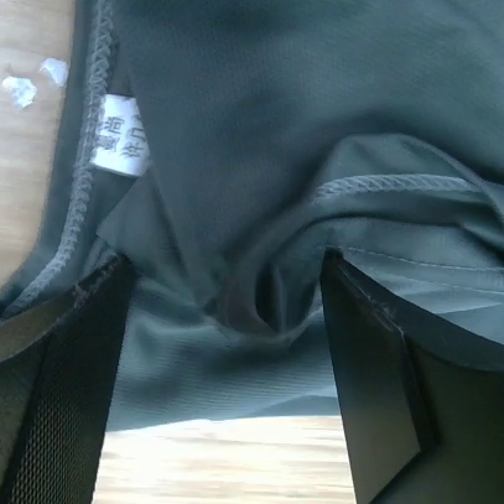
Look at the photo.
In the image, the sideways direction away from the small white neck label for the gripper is right.
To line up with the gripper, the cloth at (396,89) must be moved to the left in this image.
